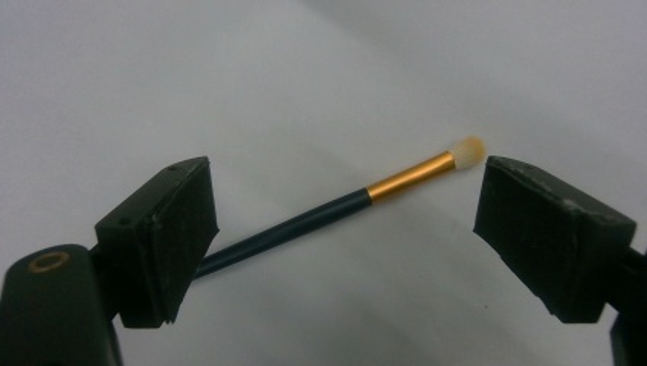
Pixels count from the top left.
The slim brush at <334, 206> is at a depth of 127 mm.
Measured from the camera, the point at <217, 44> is 146 mm away.
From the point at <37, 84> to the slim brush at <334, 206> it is 142 mm.
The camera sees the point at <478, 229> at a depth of 98 mm.
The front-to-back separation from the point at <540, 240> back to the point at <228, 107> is 67 mm.
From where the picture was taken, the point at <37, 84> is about 146 mm away.
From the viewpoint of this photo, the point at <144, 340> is 128 mm away.
